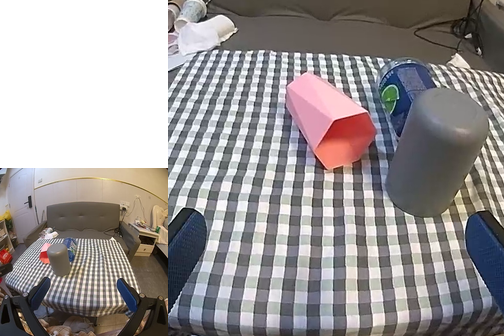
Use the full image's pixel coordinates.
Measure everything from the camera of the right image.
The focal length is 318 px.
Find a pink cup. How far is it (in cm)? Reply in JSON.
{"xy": [329, 119], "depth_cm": 27.9}
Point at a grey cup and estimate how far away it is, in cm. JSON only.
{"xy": [436, 150], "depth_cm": 23.2}
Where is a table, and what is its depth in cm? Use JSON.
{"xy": [253, 232], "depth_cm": 24.4}
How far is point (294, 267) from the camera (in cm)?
22.5
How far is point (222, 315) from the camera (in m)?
0.18
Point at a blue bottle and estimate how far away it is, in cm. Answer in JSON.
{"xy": [405, 91], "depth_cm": 33.1}
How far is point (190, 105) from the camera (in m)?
0.36
